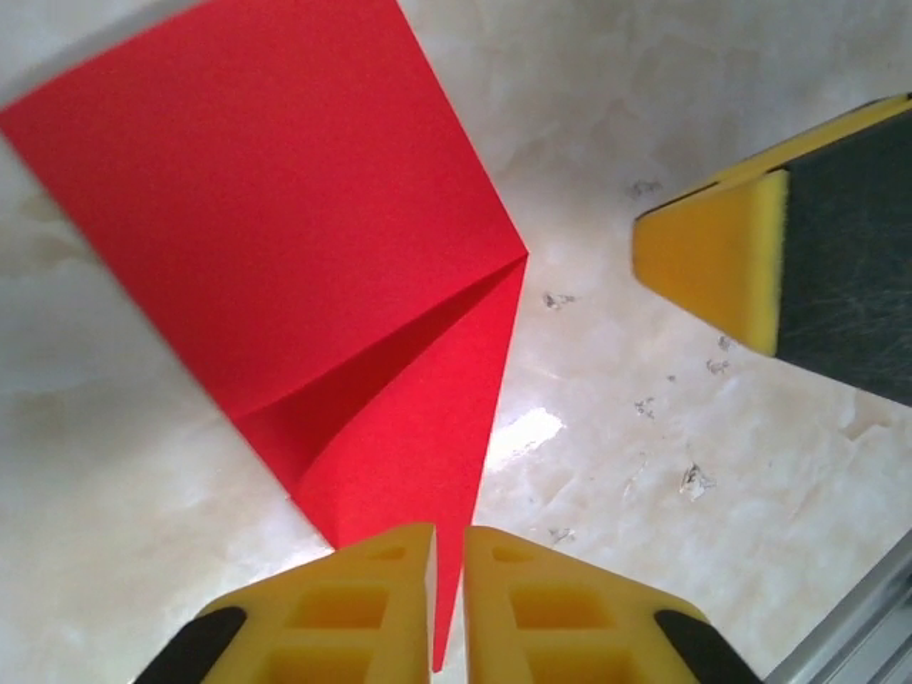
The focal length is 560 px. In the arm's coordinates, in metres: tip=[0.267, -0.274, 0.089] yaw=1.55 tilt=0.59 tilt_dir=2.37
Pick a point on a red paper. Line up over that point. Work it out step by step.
Red paper: pixel (267, 164)
Where the gripper would land: (344, 456)
Gap right in the picture ~ -0.022 m
Gap up in the picture ~ 0.080 m
Picture right, in the arm's axes = (cos(yaw), sin(yaw)) = (cos(1.55), sin(1.55)) = (0.021, 1.000)
Picture up, in the arm's axes = (-sin(yaw), cos(yaw)) = (-1.000, 0.021)
Move = gap right * picture right + gap up * picture up = -0.022 * (0.021, 1.000) + 0.080 * (-1.000, 0.021) = (-0.080, -0.020) m
New position = tip + move = (0.267, -0.274) + (-0.080, -0.020) = (0.187, -0.294) m
Distance to move = sqrt((-0.080)**2 + (-0.020)**2) = 0.082 m
Already lined up (within 0.02 m)? 0.082 >= 0.02, so no
